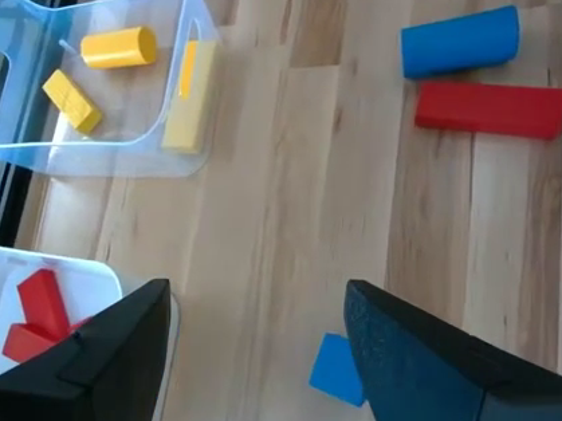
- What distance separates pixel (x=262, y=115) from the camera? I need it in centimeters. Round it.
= 33
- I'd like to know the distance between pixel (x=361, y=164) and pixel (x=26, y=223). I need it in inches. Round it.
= 12
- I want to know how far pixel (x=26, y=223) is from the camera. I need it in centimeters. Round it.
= 37
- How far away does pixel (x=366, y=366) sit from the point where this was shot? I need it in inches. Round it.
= 4
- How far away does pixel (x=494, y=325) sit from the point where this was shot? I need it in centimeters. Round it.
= 25
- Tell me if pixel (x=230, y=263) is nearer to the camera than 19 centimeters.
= no
